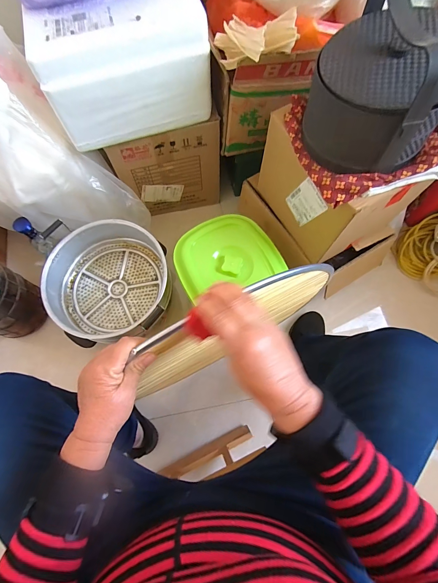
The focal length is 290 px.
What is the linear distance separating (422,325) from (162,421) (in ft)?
3.123

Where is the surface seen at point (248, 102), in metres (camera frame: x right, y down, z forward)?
(0.066, -0.435, 0.675)

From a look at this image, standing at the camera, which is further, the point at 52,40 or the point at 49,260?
the point at 49,260

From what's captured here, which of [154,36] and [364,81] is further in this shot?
[154,36]

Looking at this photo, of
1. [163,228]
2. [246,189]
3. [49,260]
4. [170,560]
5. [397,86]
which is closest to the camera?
[170,560]

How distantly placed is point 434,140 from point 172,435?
887 millimetres

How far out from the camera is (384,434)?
37.0 centimetres

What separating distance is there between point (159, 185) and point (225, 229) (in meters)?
0.322

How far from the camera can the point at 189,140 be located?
0.760m

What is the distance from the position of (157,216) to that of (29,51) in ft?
1.717

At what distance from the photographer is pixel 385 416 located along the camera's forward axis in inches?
14.71

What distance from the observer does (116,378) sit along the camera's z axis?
0.339 metres

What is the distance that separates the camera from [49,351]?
0.896 m

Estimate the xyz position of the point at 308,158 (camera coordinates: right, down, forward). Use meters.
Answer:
(0.169, -0.254, 0.565)

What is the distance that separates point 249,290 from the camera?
36.4cm

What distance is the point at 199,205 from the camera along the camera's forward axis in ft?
3.320

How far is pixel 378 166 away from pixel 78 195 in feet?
2.328

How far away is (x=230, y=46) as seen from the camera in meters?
0.590

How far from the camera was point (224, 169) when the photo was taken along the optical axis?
1052mm

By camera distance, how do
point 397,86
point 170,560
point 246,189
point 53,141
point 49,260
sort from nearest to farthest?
point 170,560 < point 397,86 < point 53,141 < point 49,260 < point 246,189

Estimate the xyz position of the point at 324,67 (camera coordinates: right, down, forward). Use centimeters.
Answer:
(16.0, -34.4, 45.6)

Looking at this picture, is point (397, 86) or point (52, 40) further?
point (52, 40)

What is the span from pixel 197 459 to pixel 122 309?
1.484 ft
